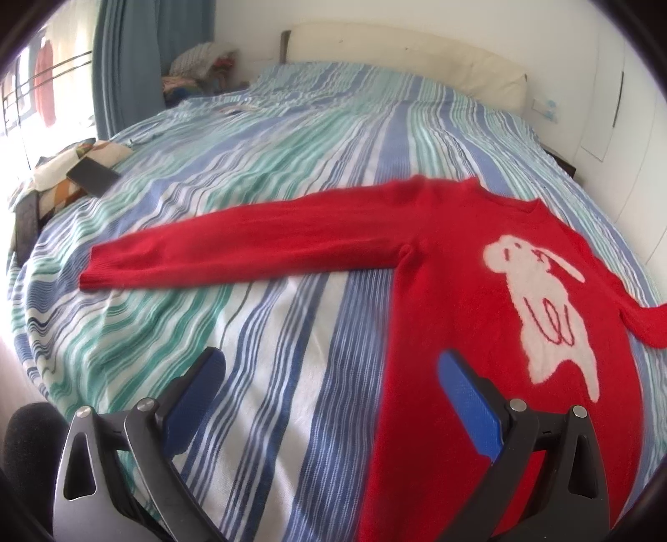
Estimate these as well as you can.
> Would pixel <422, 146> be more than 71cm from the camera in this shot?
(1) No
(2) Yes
1
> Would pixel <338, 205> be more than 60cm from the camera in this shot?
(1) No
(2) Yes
1
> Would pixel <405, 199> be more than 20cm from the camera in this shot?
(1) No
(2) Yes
2
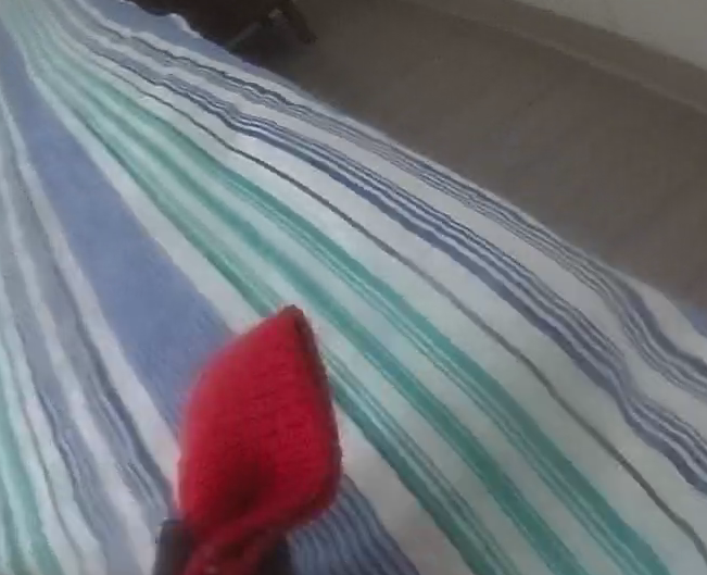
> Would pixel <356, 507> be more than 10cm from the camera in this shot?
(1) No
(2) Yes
2
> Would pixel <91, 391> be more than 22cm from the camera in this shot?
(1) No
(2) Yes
2
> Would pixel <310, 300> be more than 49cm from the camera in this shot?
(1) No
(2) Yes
1
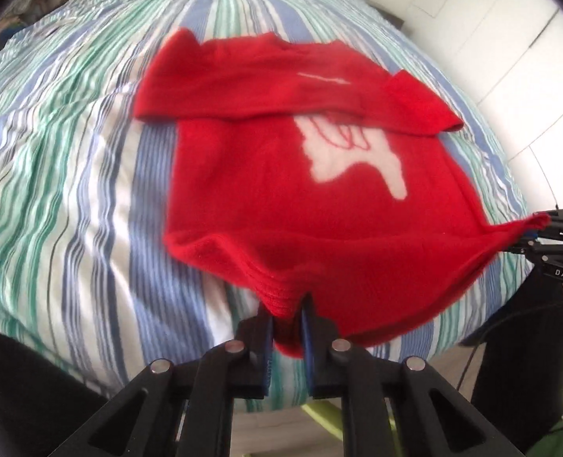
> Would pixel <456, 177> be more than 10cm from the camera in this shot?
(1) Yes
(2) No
1
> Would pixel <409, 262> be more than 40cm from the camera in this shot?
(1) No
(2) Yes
1
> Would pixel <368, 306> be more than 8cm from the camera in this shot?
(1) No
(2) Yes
2
